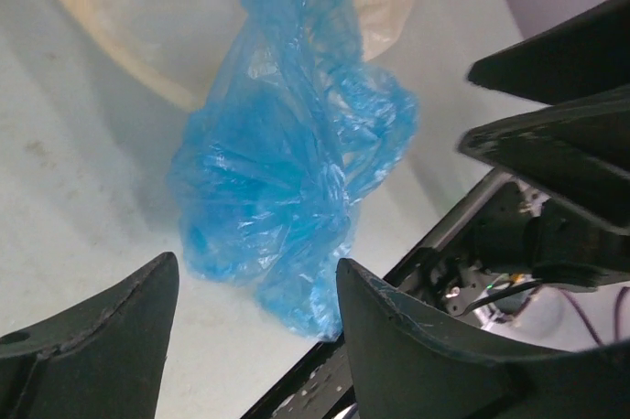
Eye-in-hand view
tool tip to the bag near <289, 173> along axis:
116 mm
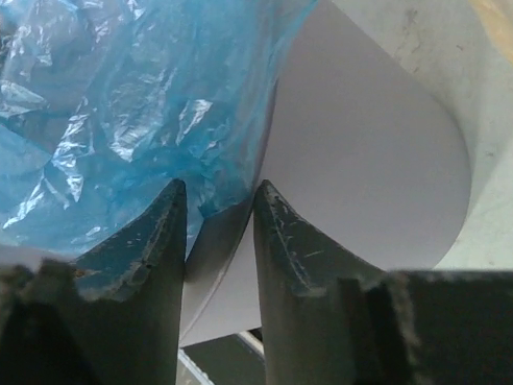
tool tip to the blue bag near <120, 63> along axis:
28 mm
